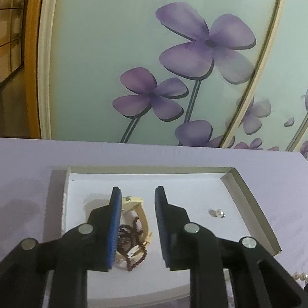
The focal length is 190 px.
Between the point at (41, 239) and the point at (219, 253), the greater distance from the camera belongs to the point at (41, 239).
Going straight from the pearl earring near (217, 213) to the point at (41, 239) covers 0.253 m.
The scene depth at the point at (104, 143) is 0.346 m.
In this image, the depth of the pearl earring near (217, 213) is roughly 0.280 m.
From the lens, the shallow white cardboard tray near (247, 198) is about 0.307 m away.
